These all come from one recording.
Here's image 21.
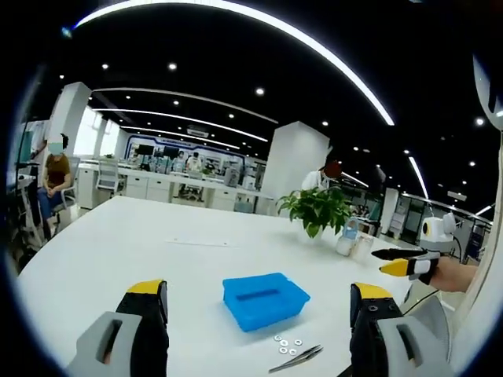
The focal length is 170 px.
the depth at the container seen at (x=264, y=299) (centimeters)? 35
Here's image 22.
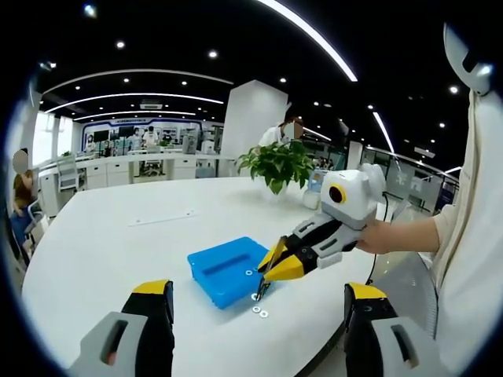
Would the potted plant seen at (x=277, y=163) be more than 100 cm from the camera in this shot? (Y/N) N
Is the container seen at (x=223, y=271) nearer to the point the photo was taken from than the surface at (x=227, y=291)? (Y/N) N
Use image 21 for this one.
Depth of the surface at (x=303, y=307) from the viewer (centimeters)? 32
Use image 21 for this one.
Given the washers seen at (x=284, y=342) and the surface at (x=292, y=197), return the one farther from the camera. surface at (x=292, y=197)
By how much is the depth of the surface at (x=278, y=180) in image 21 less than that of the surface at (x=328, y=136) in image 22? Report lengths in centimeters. 130
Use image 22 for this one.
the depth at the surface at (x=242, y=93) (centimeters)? 285
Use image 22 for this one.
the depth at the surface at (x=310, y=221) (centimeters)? 23
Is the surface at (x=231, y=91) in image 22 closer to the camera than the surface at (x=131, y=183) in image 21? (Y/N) N
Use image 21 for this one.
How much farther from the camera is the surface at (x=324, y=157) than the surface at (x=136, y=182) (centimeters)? 130
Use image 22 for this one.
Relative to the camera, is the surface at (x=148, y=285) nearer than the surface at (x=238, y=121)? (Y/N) Y
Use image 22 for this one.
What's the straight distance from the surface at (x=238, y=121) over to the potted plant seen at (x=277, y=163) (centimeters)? 273
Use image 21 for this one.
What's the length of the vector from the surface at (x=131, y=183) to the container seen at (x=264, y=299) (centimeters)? 261
